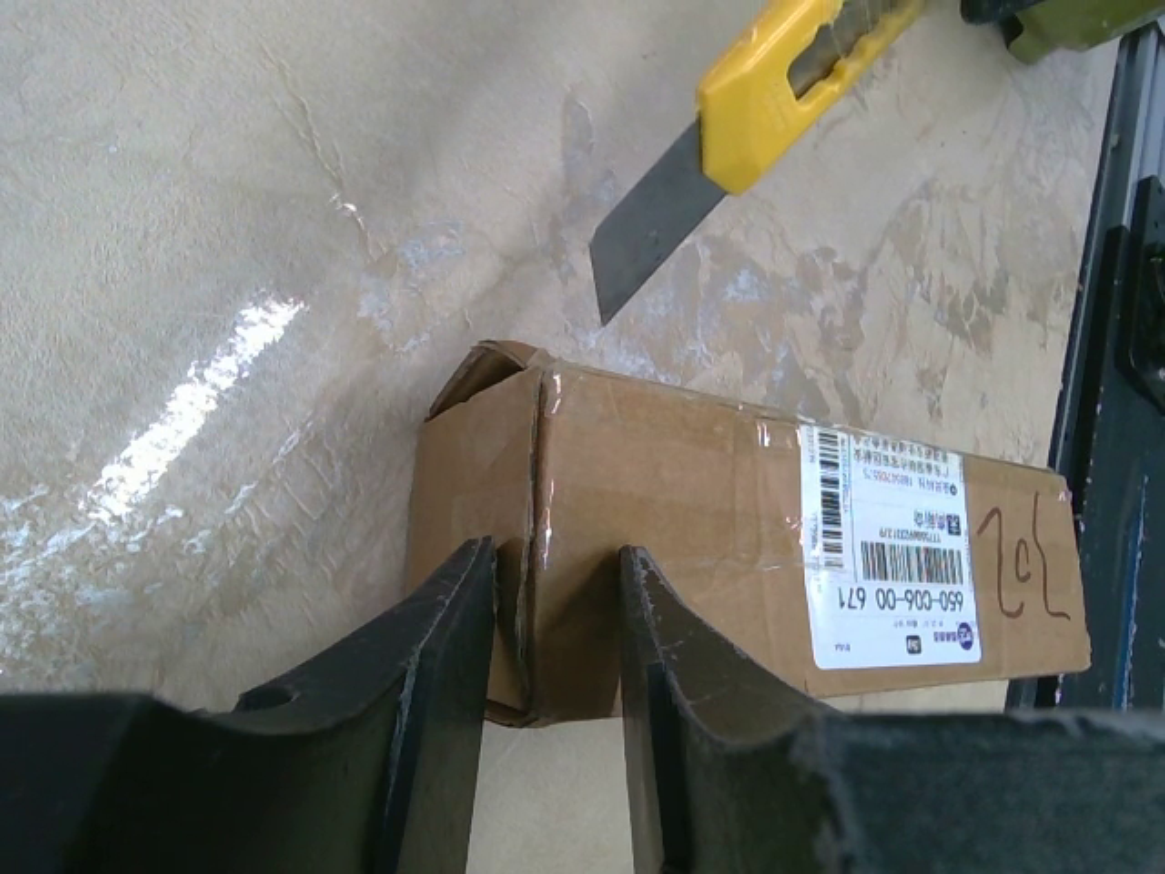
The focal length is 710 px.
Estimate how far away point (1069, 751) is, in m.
0.03
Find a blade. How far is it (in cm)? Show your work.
Location: (641, 228)
Endpoints: (622, 196), (675, 246)
Apparent size = √((675 − 622)² + (246 − 196)²) = 73 px
Physical size ≈ 1.2 cm
Distance = focal length × physical size / apparent size = 710 × 1.2 / 73 = 11.7 cm
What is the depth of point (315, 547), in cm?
18.1
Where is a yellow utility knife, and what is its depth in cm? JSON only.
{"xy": [783, 82], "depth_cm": 10.9}
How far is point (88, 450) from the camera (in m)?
0.16
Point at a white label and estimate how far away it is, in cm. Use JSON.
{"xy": [892, 547], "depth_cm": 19.8}
